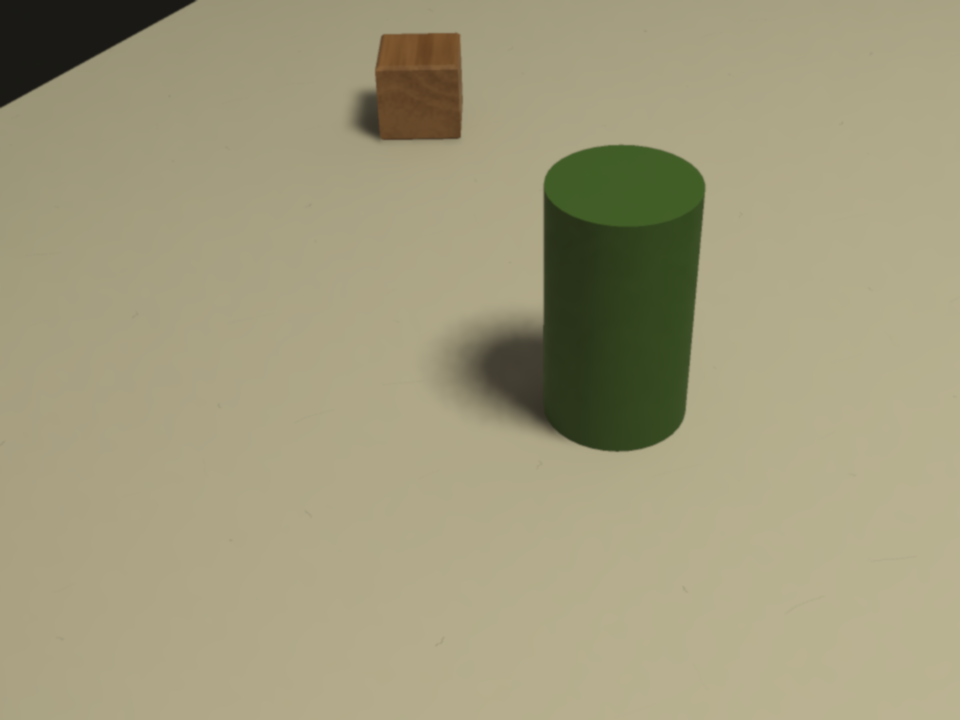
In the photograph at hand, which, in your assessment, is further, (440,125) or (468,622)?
(440,125)

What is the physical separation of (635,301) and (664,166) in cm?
4.2

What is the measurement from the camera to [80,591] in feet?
1.224

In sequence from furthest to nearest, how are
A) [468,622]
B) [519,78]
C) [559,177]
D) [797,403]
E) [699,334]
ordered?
[519,78] → [699,334] → [797,403] → [559,177] → [468,622]

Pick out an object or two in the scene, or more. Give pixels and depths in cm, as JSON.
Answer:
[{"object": "block", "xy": [419, 86], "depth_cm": 56.0}]

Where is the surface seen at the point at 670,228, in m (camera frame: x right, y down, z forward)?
(0.053, -0.036, 0.366)

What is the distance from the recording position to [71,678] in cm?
34.9

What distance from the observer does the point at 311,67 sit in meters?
0.637

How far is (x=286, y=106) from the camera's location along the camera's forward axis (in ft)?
1.987

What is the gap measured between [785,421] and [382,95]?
0.237 metres

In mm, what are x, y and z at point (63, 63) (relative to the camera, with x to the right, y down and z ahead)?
(-868, -618, 2758)

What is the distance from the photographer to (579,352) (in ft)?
1.294

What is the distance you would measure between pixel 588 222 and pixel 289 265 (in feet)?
0.558

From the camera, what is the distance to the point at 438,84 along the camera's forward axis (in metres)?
0.559

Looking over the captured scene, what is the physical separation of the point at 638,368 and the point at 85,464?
0.175m

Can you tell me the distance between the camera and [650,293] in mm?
378

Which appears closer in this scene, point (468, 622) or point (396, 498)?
point (468, 622)

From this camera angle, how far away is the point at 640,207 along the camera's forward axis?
0.370 meters
